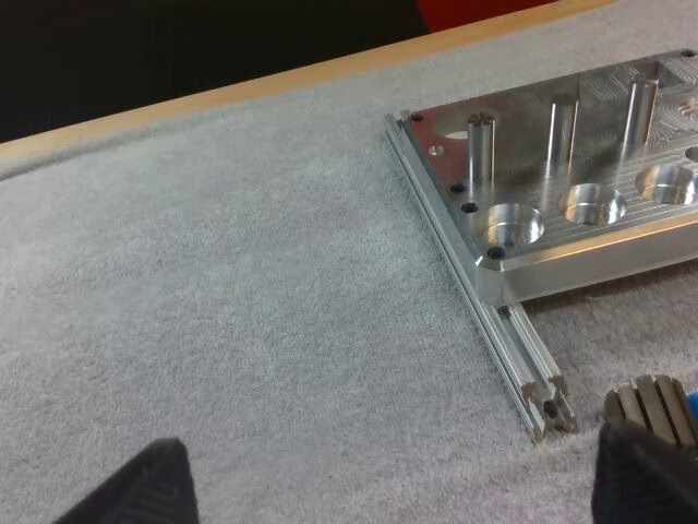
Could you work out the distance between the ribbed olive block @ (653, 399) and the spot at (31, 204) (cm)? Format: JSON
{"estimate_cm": 50.5}
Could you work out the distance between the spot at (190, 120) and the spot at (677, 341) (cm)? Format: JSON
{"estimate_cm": 47.2}
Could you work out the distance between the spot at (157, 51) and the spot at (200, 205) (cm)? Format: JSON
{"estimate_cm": 45.0}
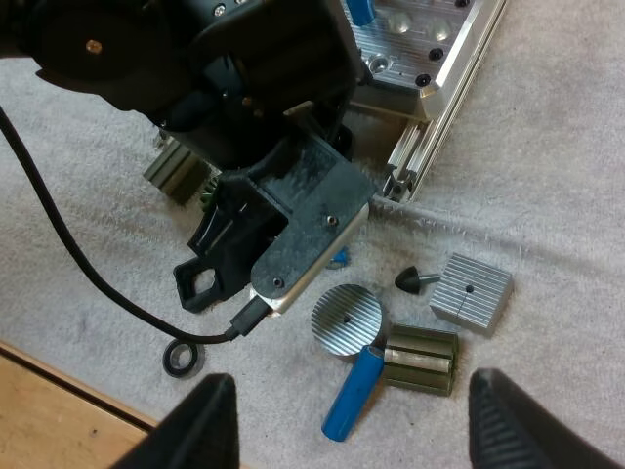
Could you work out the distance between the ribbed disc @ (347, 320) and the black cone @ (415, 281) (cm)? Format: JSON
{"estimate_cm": 5.5}
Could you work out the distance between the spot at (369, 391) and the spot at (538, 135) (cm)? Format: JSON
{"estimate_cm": 21.9}
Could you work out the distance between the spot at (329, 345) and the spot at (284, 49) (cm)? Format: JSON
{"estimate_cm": 19.6}
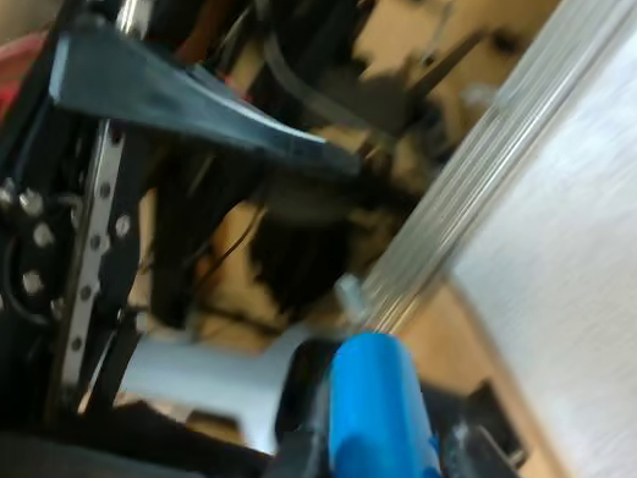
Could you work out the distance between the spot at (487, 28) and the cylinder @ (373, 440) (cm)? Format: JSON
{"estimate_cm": 187.8}
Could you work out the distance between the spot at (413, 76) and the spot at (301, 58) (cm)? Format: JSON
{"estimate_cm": 93.6}
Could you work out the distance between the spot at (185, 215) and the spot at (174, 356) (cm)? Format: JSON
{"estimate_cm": 78.3}
